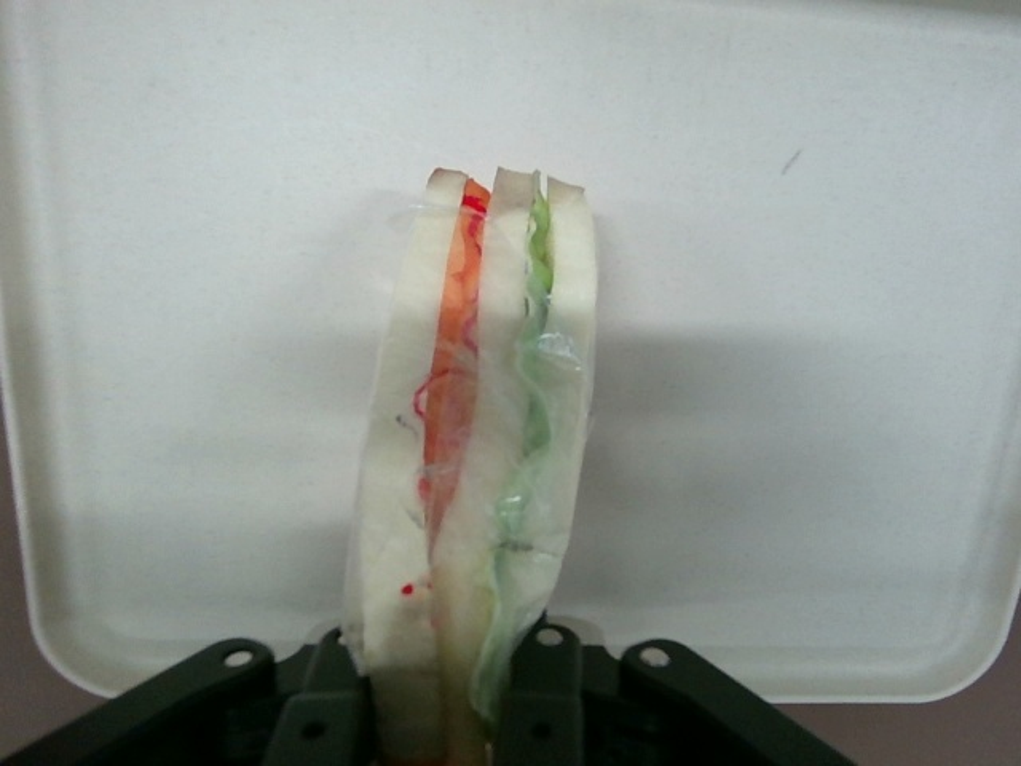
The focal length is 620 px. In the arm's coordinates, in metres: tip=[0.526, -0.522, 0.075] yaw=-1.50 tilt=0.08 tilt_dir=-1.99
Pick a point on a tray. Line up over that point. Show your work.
Tray: pixel (182, 423)
Spot straight below the gripper: (468, 494)
Gap right in the picture ≈ -0.100 m
Gap up in the picture ≈ 0.030 m
Picture right, in the arm's axes = (cos(yaw), sin(yaw)) = (cos(-1.50), sin(-1.50)) = (0.071, -0.997)
Picture up, in the arm's axes = (-sin(yaw), cos(yaw)) = (0.997, 0.071)
Move = gap right * picture right + gap up * picture up = -0.100 * (0.071, -0.997) + 0.030 * (0.997, 0.071) = (0.023, 0.102) m
Goal = tip + move = (0.526, -0.522) + (0.023, 0.102) = (0.549, -0.420) m
Distance to move = sqrt(0.023^2 + 0.102^2) = 0.105 m
Lined up before the move (within 0.02 m)? 0.105 >= 0.02, so no
